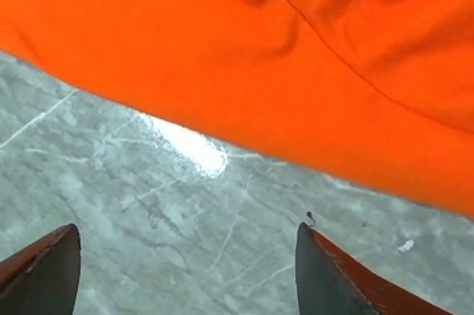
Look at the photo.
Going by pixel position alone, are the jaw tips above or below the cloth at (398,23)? Below.
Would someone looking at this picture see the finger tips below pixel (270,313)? No.
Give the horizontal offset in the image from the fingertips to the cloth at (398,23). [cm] Right 8.8 centimeters.
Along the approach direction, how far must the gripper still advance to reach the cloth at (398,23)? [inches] About 4.5 inches.
